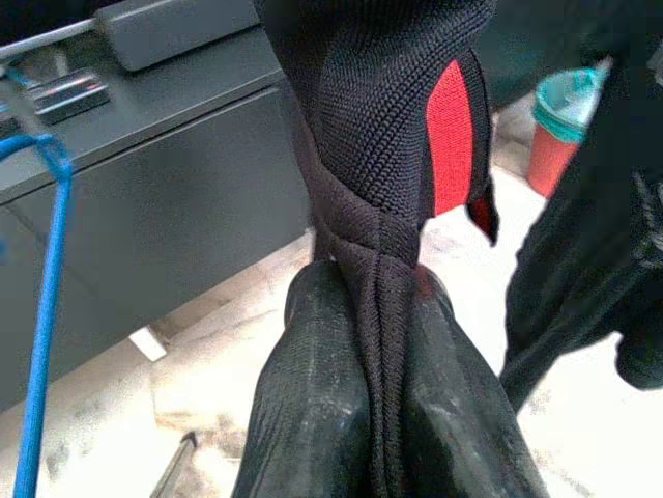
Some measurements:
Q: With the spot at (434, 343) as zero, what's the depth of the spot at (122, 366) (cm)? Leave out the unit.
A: 84.8
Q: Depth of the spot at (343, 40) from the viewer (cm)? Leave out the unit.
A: 7.0
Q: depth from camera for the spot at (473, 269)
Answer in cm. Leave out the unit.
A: 101.5
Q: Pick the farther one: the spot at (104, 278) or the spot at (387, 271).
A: spot at (104, 278)
